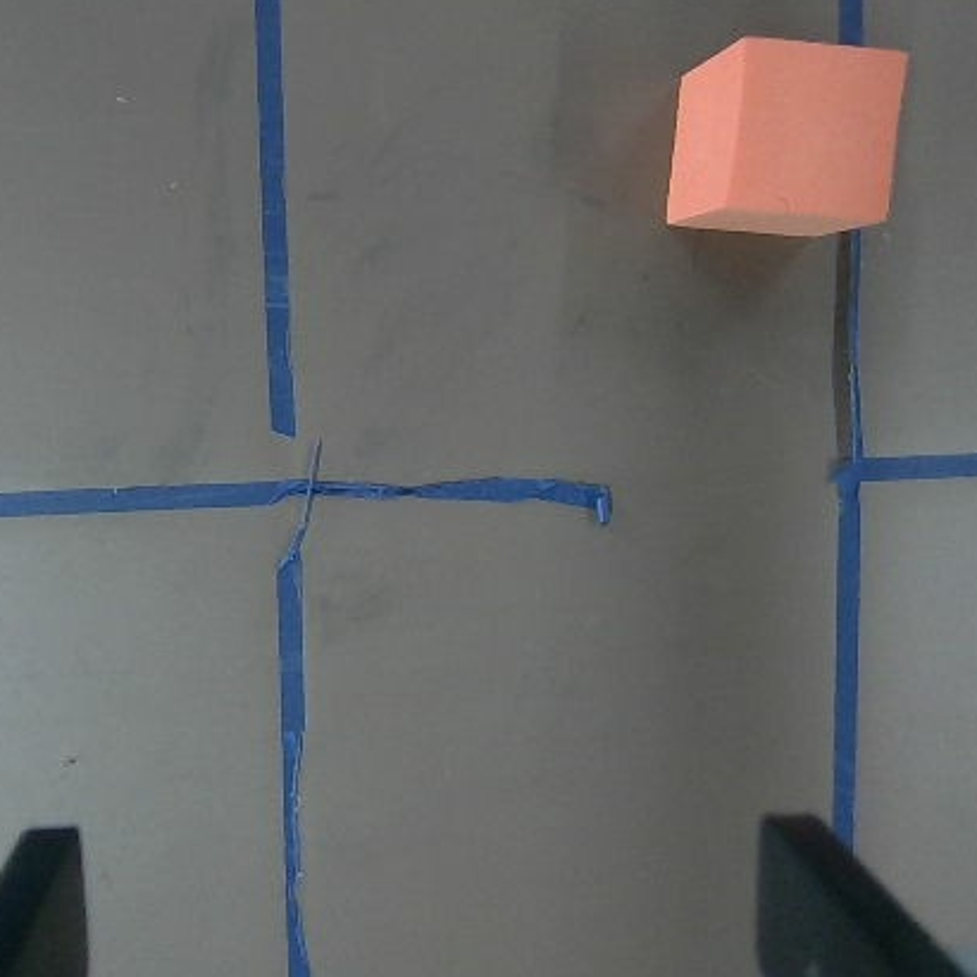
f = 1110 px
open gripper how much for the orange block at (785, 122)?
I'd say 0.078 metres.

